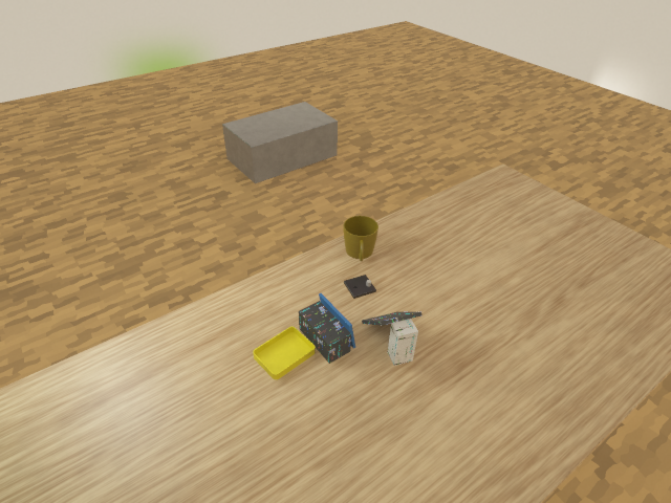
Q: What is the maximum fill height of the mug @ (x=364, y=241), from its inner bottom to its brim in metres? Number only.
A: 0.084
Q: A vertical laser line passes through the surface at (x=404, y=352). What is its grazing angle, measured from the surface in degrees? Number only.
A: 0
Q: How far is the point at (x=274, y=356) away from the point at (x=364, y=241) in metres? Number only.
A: 0.403
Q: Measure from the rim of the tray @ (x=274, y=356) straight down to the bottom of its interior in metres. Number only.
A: 0.017
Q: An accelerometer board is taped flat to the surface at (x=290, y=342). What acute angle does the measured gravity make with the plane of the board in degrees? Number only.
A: 90
